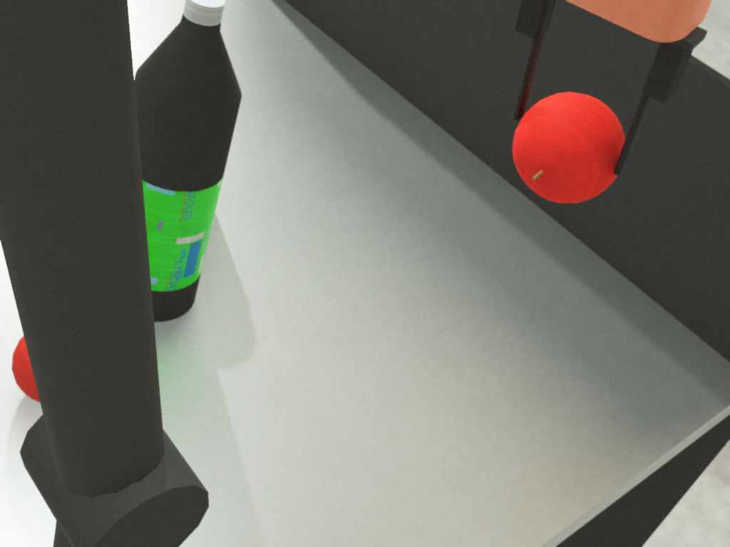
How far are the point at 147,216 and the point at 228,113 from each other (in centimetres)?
11.9

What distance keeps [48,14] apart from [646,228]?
0.955m

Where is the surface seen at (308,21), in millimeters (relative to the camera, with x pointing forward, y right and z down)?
(1471, -89, -397)

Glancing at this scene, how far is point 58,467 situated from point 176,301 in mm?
389

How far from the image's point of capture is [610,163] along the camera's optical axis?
0.604m

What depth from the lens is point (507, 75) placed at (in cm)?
122.4

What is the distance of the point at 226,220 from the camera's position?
1.032 m

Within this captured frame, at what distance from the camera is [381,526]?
780 millimetres

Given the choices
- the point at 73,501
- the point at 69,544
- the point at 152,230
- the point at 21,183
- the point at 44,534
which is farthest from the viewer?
the point at 152,230

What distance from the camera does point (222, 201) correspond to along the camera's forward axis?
41.53 inches

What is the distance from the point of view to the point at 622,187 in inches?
44.96

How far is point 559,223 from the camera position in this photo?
1.224 metres

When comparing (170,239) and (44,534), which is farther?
(170,239)

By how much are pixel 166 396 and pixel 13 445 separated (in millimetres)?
135

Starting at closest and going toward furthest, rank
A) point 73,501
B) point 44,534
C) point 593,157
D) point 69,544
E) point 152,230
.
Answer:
point 73,501 → point 69,544 → point 593,157 → point 44,534 → point 152,230

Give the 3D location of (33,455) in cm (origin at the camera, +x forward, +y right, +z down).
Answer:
(52.4, -18.6, 10.2)

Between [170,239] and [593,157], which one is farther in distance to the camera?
[170,239]

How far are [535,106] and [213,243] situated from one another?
1.544ft

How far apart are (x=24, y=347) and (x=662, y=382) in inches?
26.33

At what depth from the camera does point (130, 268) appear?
15.19 inches

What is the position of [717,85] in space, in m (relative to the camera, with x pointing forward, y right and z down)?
(1.022, 0.386, -0.205)

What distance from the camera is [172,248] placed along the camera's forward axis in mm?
829

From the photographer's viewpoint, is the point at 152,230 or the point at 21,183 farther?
the point at 152,230
